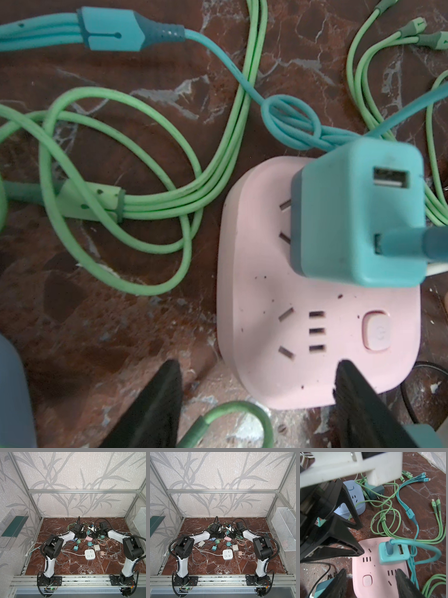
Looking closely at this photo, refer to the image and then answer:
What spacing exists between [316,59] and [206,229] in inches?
4.58

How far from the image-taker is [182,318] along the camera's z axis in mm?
138

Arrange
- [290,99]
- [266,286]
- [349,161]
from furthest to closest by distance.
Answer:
[290,99], [266,286], [349,161]

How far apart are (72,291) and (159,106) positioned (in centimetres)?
8.4

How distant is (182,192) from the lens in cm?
13.1

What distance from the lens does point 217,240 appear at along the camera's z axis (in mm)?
144

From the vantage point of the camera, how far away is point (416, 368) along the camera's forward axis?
169mm

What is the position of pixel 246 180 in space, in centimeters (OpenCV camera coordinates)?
(1.0, -1.7, 11.9)

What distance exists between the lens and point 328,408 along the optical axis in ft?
0.500

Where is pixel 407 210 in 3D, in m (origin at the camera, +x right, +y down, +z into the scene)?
(0.053, -0.004, 0.078)

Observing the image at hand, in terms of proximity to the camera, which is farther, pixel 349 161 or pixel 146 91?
pixel 146 91

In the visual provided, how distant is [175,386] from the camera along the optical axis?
93 mm

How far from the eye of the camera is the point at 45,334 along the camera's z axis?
0.409 ft

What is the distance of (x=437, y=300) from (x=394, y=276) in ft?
0.465

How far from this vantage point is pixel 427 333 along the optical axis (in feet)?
0.570

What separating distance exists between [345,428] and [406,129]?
17.5 centimetres

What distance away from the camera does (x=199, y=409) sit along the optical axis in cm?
13.7

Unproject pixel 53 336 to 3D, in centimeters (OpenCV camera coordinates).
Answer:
(-6.5, 4.0, 12.5)

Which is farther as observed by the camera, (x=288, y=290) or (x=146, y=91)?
(x=146, y=91)

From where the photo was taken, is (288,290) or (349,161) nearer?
(349,161)

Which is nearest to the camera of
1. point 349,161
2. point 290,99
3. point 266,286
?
point 349,161

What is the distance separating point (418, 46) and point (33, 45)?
9.15 inches
